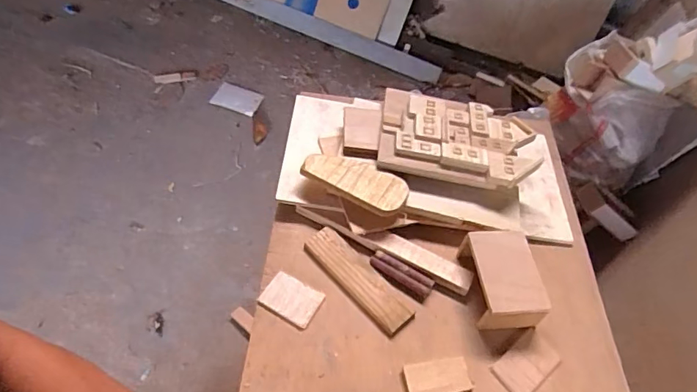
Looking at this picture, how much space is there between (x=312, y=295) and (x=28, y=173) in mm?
1427

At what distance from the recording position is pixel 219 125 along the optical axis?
6.148 feet

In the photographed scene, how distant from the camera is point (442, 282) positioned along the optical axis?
70.5 cm

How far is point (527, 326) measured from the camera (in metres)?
0.683

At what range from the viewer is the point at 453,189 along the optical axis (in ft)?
2.560

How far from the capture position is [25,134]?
1710 millimetres

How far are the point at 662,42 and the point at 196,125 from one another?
158.2 centimetres

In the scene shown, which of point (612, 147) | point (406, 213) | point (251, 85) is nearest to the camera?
point (406, 213)

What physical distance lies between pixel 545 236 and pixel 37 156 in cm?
168.8

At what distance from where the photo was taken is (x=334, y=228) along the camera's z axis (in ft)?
2.446

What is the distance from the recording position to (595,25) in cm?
210.7

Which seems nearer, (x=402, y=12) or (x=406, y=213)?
(x=406, y=213)

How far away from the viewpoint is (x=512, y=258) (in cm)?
68.2

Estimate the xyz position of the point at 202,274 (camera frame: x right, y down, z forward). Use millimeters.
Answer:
(-471, 254, 1517)

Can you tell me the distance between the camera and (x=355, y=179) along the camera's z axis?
747mm

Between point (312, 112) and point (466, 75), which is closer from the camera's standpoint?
point (312, 112)

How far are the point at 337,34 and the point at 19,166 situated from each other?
144.0 centimetres

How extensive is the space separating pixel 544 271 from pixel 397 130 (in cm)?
32.5

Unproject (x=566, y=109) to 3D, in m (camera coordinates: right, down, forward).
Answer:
(0.623, -0.247, 1.350)

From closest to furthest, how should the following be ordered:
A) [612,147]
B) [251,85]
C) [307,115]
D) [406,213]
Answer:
[406,213], [307,115], [612,147], [251,85]

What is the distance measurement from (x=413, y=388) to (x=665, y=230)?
1.010m

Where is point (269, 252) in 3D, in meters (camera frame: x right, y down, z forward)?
(-0.122, 0.087, 0.727)

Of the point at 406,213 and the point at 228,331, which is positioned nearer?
the point at 406,213
